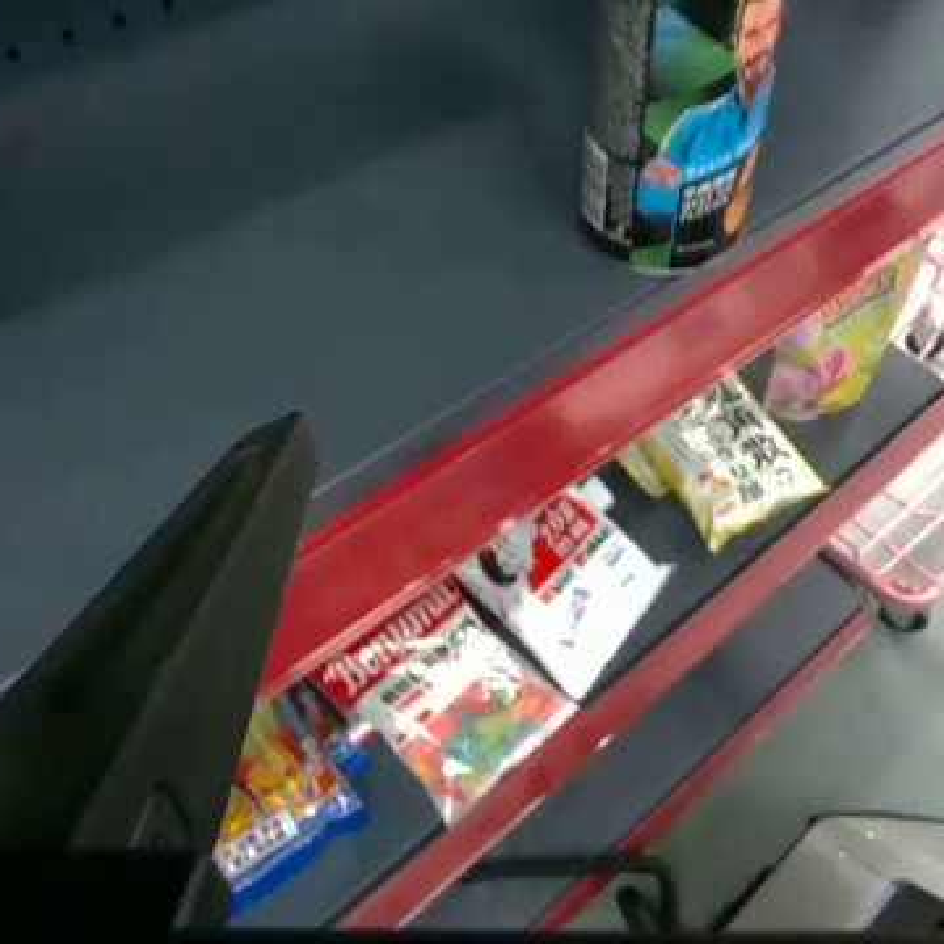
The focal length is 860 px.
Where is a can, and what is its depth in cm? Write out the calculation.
Pixel: (672, 142)
Edge pixels: (587, 120), (759, 141)
Span in pixels = sqrt((759 - 587)^2 + (141 - 120)^2) = 173 px
True span ≈ 6.1 cm
Distance from the camera = focal length * true span / span in pixels = 860 * 6.1 / 173 = 30.3 cm
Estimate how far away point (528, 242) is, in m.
0.34
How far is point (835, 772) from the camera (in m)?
1.17
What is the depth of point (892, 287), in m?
0.77
